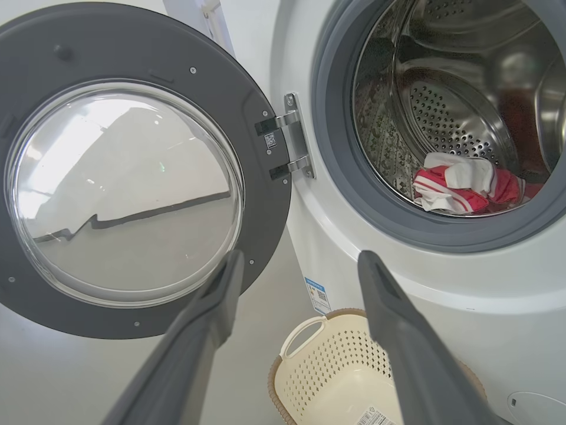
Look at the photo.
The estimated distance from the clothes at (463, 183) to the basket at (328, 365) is thirty-nine centimetres.
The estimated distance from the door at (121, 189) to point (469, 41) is fifty-seven centimetres.
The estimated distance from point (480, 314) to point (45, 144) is fifty-three centimetres.
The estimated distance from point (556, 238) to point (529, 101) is thirty-three centimetres.
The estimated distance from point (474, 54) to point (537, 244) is thirty-seven centimetres.
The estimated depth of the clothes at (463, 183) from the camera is thirty-nine centimetres.
